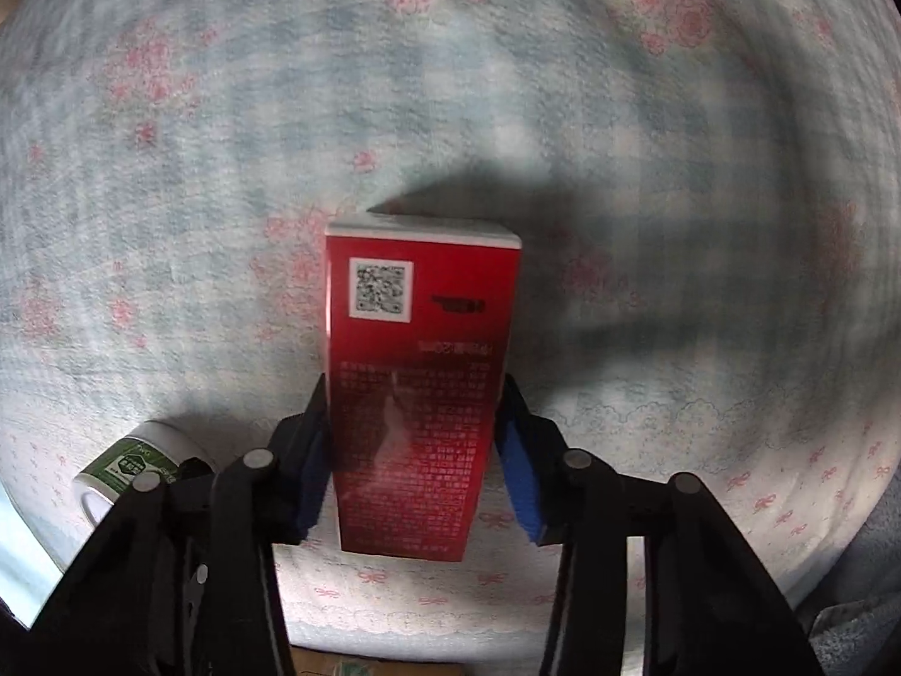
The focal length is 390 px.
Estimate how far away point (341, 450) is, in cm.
9.3
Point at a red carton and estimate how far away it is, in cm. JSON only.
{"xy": [421, 292], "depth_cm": 8.0}
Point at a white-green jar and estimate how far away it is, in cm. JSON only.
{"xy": [155, 446], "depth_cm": 13.2}
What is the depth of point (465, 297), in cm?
8.0
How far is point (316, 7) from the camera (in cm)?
9.4
